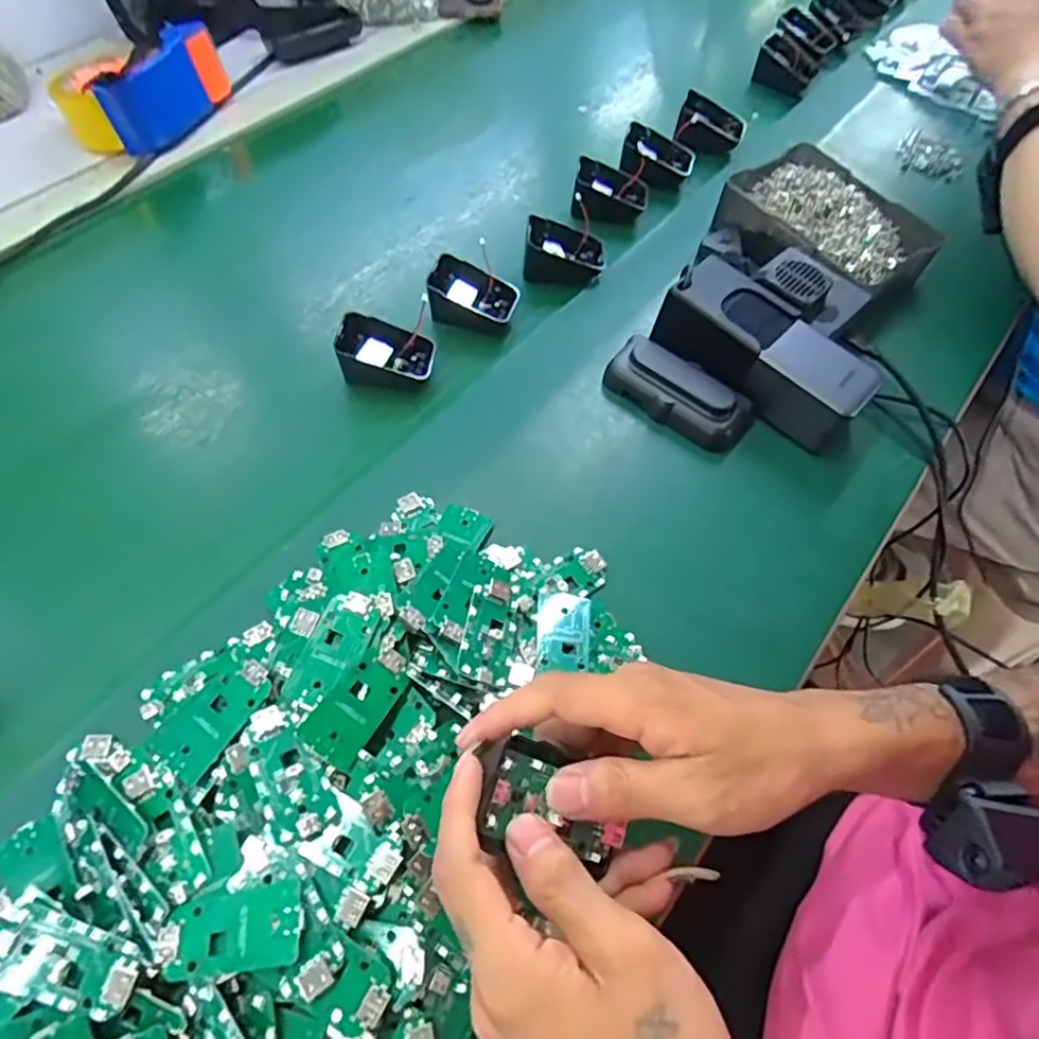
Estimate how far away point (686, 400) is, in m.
0.477
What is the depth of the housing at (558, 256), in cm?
56.6
